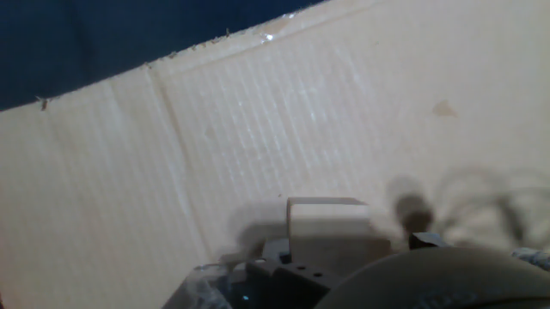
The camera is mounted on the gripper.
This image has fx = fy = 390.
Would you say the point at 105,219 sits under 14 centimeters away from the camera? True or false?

false

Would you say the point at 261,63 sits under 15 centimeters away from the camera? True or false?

false

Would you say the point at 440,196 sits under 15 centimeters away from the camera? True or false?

false

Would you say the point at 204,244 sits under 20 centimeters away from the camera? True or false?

false

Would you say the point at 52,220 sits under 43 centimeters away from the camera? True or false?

true

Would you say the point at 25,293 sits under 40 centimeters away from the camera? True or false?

true

